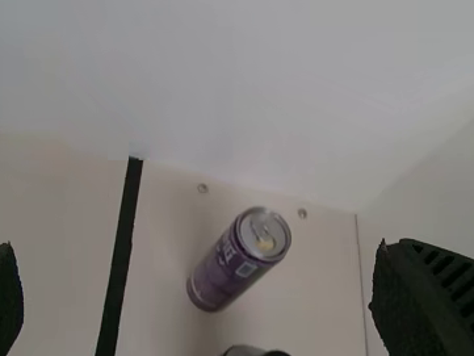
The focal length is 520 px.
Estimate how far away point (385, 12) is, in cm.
44.6
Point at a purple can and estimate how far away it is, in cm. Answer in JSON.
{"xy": [252, 246], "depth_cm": 46.3}
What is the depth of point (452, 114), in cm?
55.1
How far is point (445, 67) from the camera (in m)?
0.496
